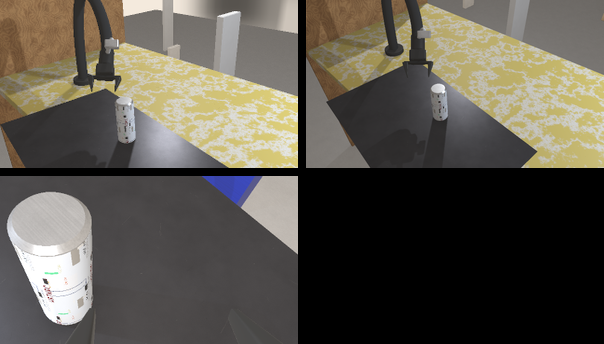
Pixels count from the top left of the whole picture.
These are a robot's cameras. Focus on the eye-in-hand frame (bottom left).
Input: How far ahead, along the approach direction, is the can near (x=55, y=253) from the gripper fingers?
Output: 3.5 cm
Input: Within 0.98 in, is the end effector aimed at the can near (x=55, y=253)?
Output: No
